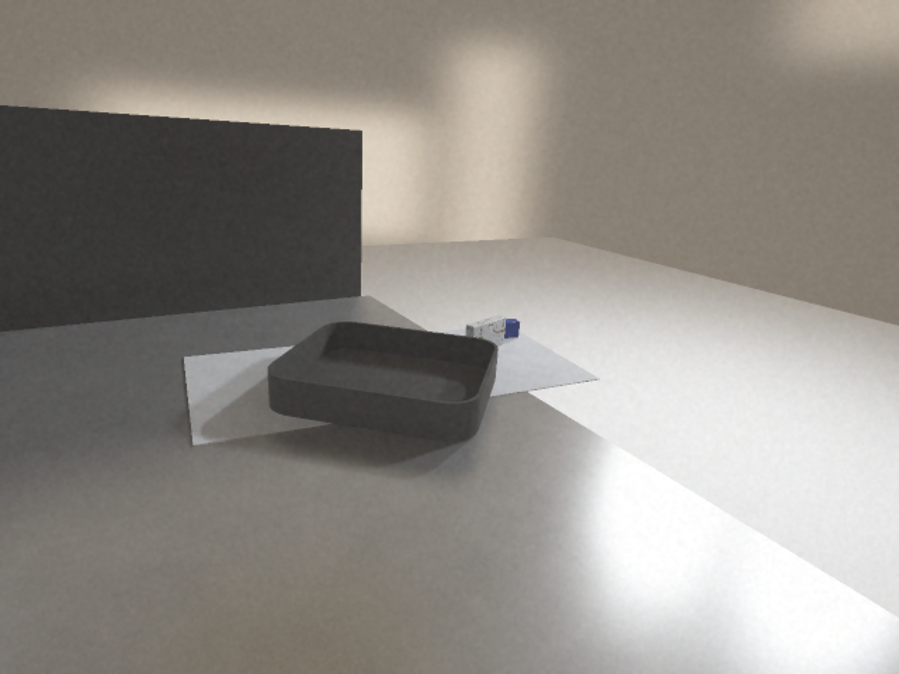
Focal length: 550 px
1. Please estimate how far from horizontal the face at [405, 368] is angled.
About 0°.
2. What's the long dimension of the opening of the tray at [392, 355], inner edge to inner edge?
About 10 in.
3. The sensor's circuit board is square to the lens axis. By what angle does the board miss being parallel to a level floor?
About 70°.
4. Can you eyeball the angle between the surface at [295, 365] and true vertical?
About 1°.
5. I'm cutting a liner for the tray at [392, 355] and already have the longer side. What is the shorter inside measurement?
About 9 in.
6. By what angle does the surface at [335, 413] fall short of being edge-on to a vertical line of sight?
About 0°.
